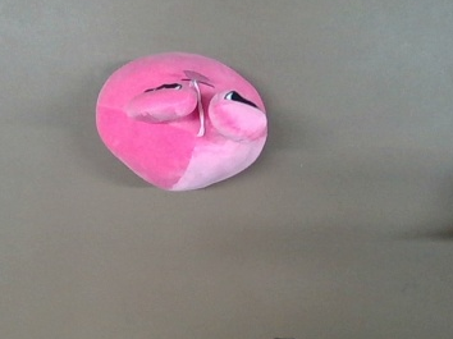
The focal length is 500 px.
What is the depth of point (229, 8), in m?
0.585
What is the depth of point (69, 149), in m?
0.625
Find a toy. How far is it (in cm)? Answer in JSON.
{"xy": [181, 117], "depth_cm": 44.2}
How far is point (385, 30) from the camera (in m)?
0.583
